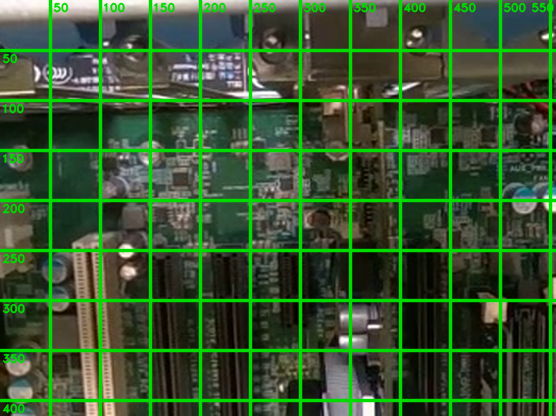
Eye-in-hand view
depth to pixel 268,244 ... 21.2 centimetres
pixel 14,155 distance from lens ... 21.2 centimetres
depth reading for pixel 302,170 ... 20.8 centimetres
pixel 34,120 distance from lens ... 21.0 centimetres
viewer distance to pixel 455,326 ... 21.2 centimetres
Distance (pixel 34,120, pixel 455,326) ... 14.8 centimetres
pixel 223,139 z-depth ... 20.8 centimetres
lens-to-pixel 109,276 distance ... 20.5 centimetres
